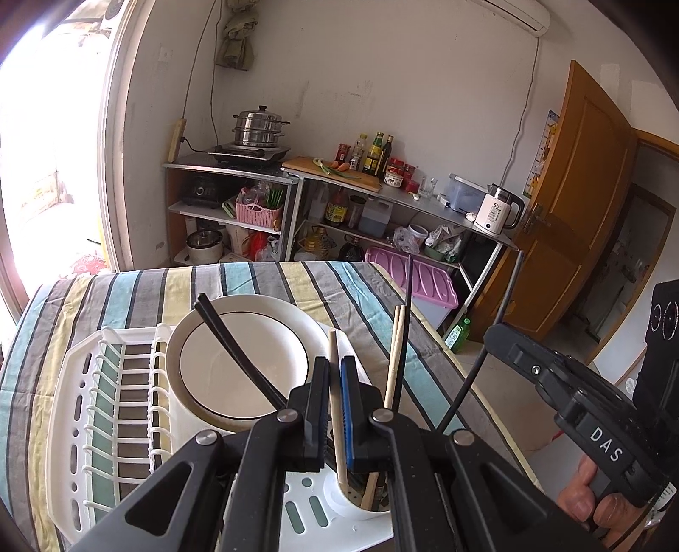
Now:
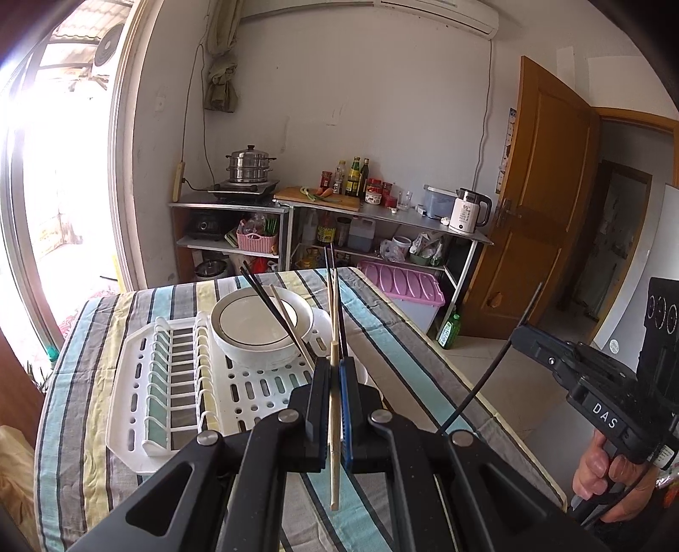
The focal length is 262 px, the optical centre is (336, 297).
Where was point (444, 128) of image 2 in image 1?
[479, 117]
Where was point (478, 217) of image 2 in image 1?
[507, 218]
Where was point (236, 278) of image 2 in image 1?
[221, 267]
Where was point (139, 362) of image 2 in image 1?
[80, 393]
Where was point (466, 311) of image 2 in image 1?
[476, 315]
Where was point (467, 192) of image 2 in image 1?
[500, 190]
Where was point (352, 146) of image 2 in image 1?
[375, 121]
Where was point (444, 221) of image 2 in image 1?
[470, 217]
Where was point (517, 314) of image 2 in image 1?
[527, 325]
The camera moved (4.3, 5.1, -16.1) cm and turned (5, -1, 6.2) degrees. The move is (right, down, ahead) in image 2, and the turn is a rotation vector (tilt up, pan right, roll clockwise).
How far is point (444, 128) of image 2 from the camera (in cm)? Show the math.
In image 1: (479, 117)
Lens distortion: too large to triangulate
Depth by eye ≈ 131.9 cm
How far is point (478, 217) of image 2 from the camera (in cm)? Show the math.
In image 1: (507, 218)
Lens distortion: too large to triangulate
Depth by eye ≈ 120.6 cm
